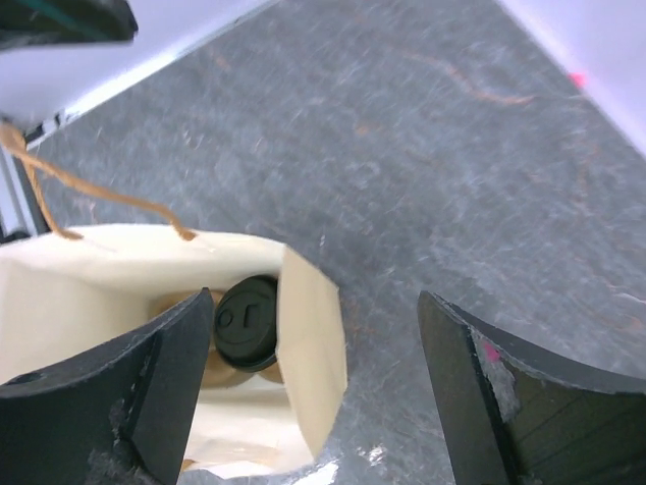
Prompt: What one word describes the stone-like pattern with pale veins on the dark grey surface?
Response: Marbled

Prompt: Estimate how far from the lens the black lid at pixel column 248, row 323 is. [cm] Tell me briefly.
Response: Estimated at 35.2 cm.

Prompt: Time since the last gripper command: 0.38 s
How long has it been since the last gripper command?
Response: It has been 0.38 s since the last gripper command.

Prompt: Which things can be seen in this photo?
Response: A pale bag with a brown twisted handle, a cup with a black lid inside it, dark gripper fingers and a grey marbled surface.

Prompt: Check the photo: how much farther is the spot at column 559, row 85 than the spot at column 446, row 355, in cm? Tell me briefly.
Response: My estimate is 39.6 cm.

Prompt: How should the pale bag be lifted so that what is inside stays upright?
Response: Lift it slowly by its twisted handle, keeping it level.

